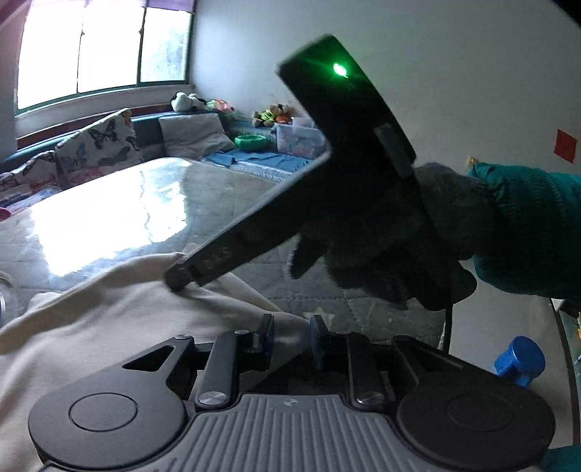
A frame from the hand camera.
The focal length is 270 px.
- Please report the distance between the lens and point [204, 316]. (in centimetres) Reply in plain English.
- The z-distance from the camera to point [204, 316] is 16.7 cm.
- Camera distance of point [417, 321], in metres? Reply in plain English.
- Point [417, 321] is at a depth of 0.211 m.
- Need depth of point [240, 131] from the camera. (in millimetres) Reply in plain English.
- Point [240, 131] appears at a camera distance of 2239 mm.
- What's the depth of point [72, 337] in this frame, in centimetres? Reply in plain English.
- Point [72, 337] lies at roughly 14.3 cm from the camera.
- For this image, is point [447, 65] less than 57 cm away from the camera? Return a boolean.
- false
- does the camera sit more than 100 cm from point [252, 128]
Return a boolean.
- true
